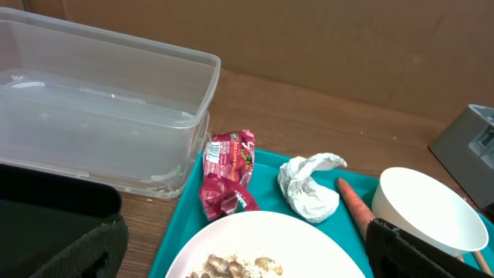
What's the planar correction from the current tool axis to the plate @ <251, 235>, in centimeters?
Move 0.4 centimeters to the right and 12.2 centimeters down.
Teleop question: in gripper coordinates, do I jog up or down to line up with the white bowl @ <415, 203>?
Shift down.
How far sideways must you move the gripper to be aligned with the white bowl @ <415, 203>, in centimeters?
21.5 centimeters to the right.
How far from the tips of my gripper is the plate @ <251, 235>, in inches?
I'd put it at 6.5 inches.
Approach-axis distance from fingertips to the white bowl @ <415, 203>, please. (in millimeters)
Close to 179 millimeters.
